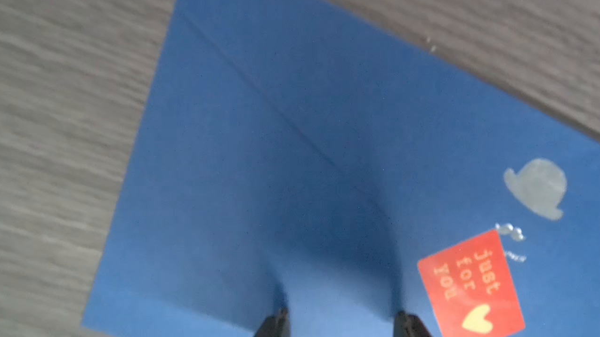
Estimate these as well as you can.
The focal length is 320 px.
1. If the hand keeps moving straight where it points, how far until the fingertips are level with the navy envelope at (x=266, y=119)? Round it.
2 centimetres
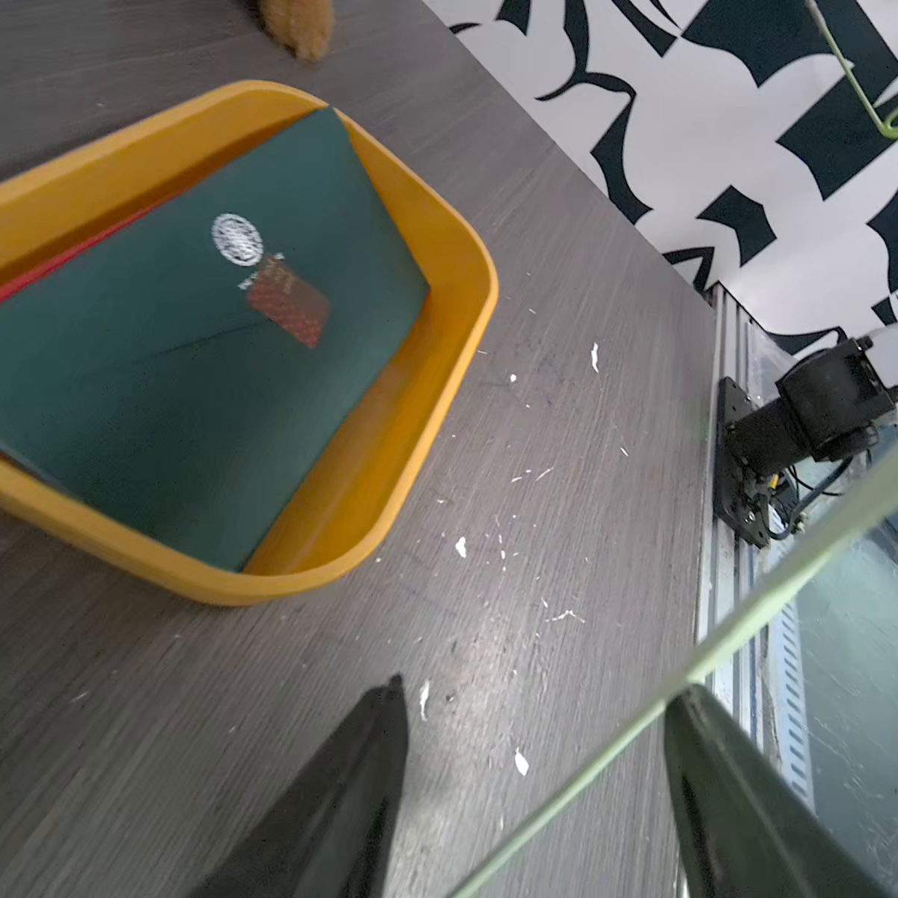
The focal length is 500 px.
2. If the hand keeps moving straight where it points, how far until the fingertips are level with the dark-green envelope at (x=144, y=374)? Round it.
10 centimetres
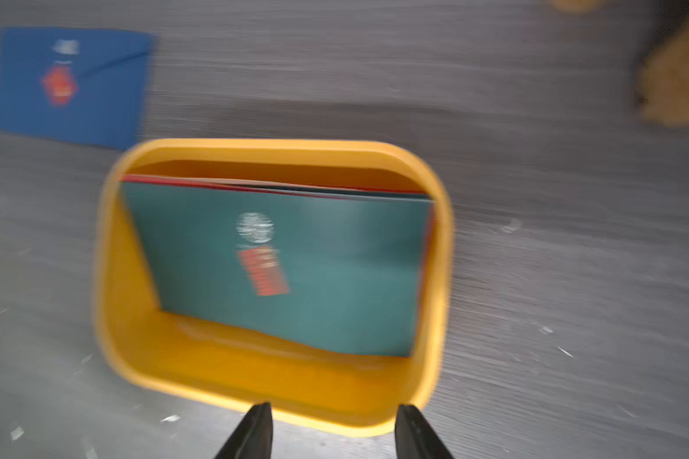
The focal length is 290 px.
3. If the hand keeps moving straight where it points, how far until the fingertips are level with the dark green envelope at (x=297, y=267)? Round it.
10 centimetres
